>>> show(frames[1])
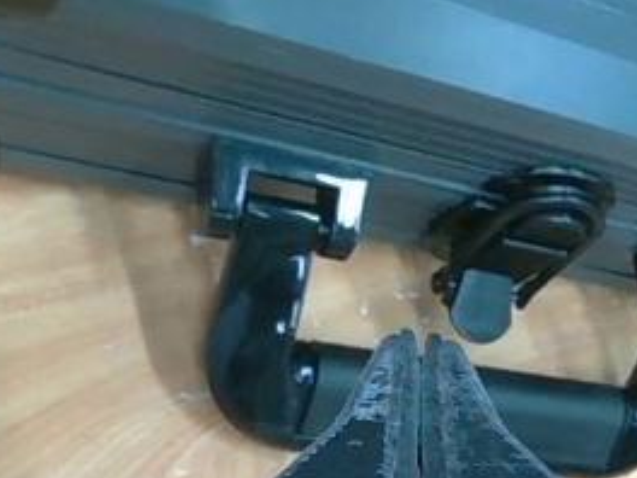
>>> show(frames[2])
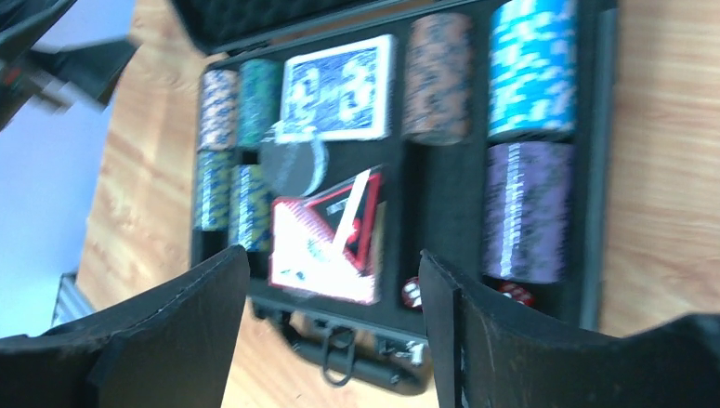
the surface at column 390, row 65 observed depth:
255 mm.
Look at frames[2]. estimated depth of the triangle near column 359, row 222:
249 mm.
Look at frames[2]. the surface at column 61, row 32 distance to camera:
532 mm.
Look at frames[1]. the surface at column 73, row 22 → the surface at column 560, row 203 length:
109 mm.
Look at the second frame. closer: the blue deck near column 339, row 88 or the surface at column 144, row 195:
The blue deck near column 339, row 88.
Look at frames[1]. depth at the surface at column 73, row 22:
187 mm.
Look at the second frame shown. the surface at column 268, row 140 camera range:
303 mm.
